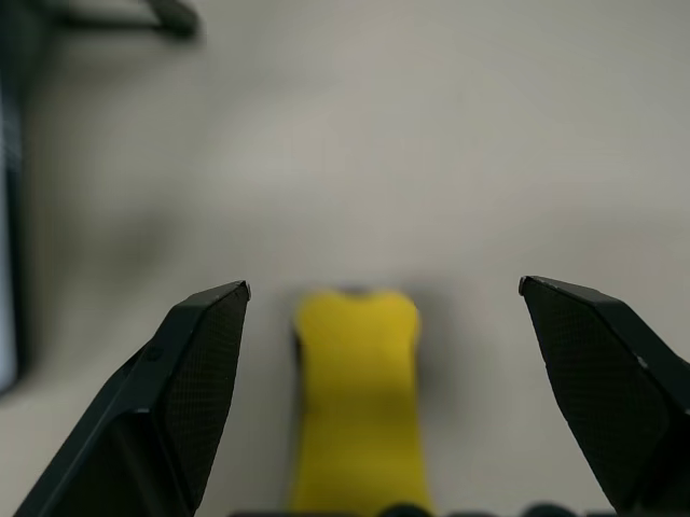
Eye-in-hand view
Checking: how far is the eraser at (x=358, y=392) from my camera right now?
The depth is 12.3 cm.
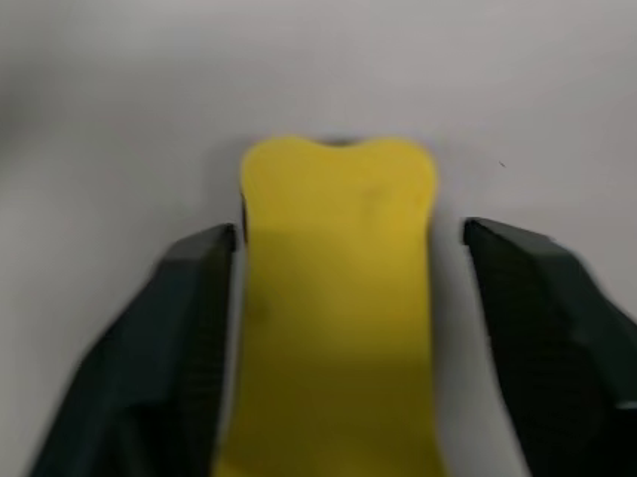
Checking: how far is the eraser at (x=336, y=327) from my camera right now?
The depth is 9.7 cm.
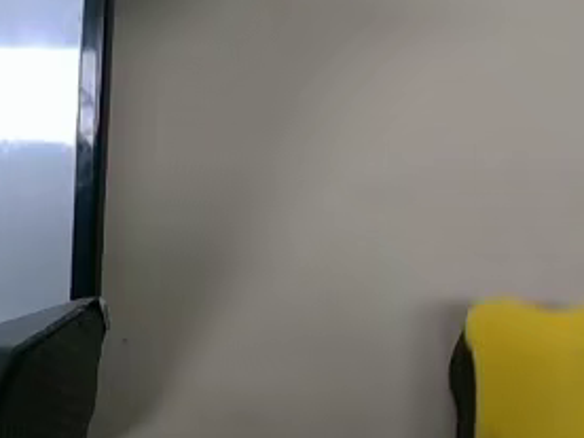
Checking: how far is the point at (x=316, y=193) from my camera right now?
The depth is 20.9 cm.
